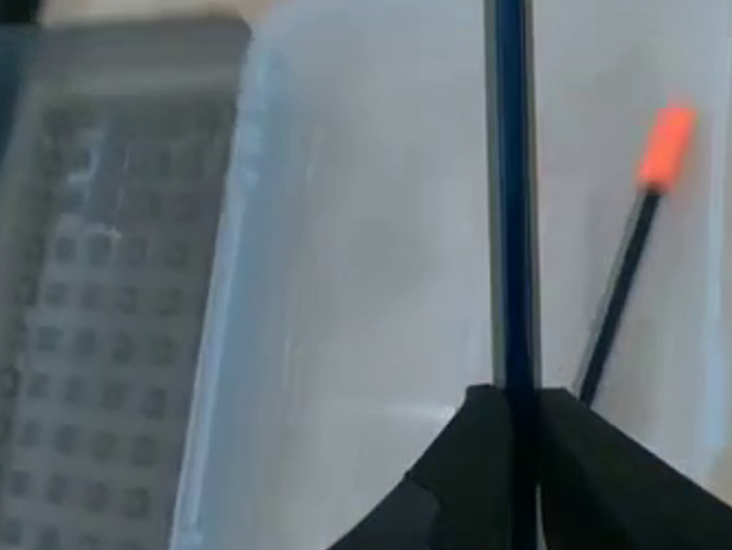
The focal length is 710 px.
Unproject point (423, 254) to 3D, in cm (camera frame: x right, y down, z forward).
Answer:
(1.8, -0.6, 21.6)

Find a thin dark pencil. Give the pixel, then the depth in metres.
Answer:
[511,141], 0.098 metres

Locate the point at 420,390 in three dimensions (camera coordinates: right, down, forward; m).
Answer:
(0.017, 0.034, 0.207)

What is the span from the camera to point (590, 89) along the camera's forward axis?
20.3 centimetres

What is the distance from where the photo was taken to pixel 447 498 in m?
0.069

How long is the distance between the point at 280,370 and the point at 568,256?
3.73 inches

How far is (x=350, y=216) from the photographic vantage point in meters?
0.229

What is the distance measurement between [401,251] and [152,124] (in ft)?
0.354

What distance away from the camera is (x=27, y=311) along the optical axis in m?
0.273

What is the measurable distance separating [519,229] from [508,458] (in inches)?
1.29

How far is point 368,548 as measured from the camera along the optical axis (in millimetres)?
60

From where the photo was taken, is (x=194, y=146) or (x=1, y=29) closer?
(x=194, y=146)

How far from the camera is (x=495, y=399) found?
0.099 meters

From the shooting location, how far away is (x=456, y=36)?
0.208m

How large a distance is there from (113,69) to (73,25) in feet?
0.060

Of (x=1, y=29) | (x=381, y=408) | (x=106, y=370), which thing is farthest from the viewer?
(x=1, y=29)

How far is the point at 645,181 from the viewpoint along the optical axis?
0.189 metres

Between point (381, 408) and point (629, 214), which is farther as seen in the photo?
point (381, 408)
